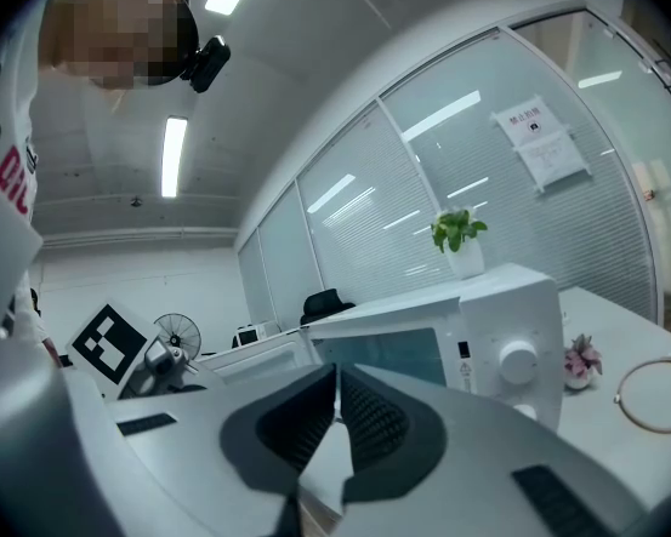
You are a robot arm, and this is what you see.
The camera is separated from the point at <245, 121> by 77.0 inches.
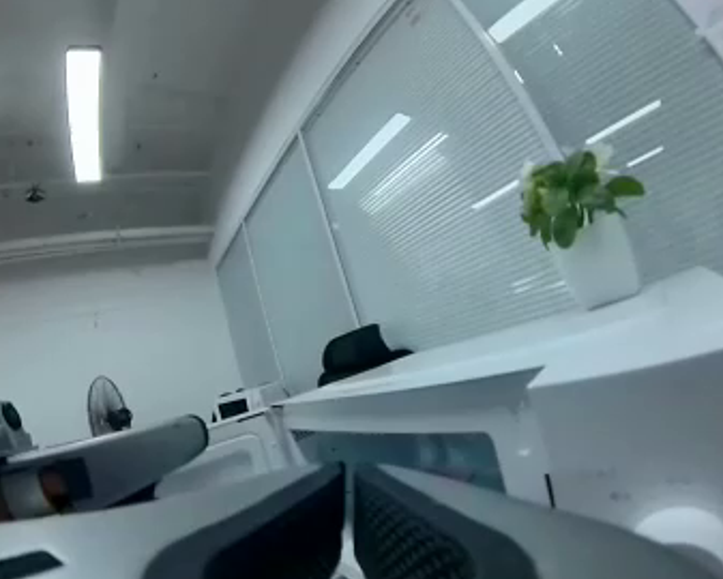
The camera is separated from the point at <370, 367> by 50.9 inches.
